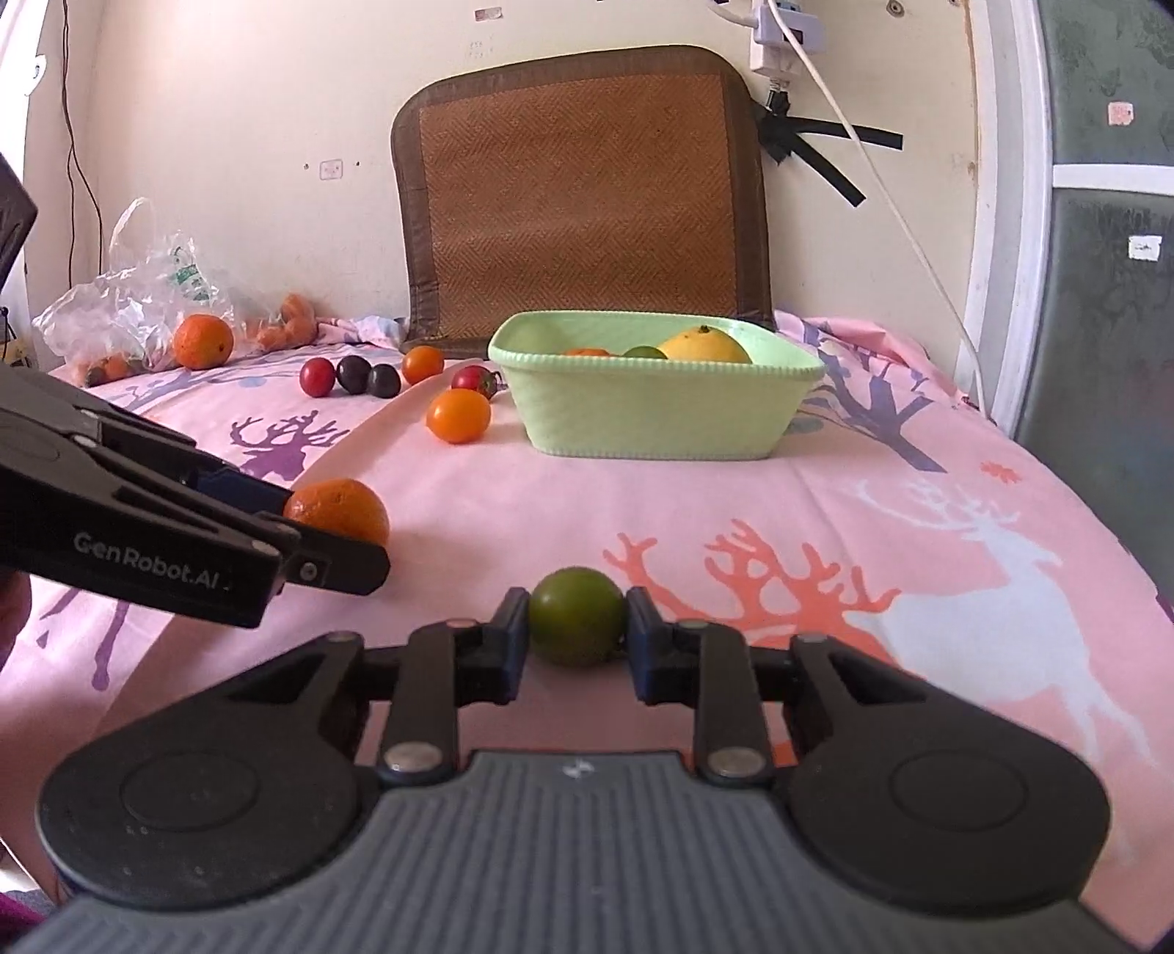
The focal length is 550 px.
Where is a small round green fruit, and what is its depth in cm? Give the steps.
Location: (577, 613)
Endpoints: (577, 566), (577, 668)
Apparent span = 668 - 566 = 102 px
Real span ≈ 2.6 cm
Distance = focal length × real span / apparent span = 550 × 2.6 / 102 = 14.0 cm
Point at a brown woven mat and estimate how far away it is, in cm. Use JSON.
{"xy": [580, 199], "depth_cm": 50.6}
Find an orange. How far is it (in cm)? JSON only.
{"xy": [202, 342], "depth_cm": 46.5}
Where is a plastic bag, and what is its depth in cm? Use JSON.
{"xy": [125, 301], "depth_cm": 48.7}
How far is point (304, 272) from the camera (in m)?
0.60
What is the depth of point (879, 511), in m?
0.23
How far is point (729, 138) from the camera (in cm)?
45.2
